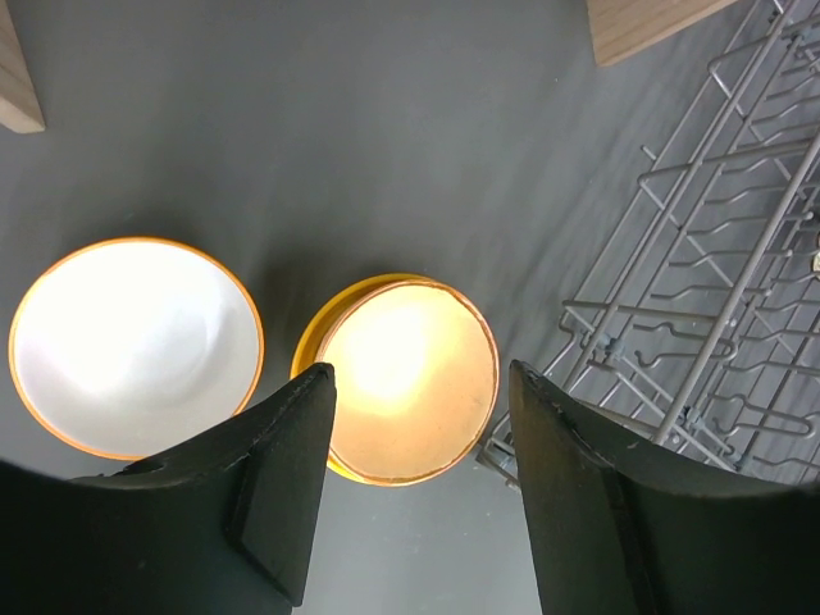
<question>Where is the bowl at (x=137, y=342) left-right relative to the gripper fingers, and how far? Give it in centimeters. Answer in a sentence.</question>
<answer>The side offset from the fingertips to the bowl at (x=137, y=342) works out to 15.5 cm to the left.</answer>
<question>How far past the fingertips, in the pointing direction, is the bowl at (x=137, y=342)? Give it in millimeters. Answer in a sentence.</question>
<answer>The axial distance from the jaws to the bowl at (x=137, y=342) is 79 mm.</answer>
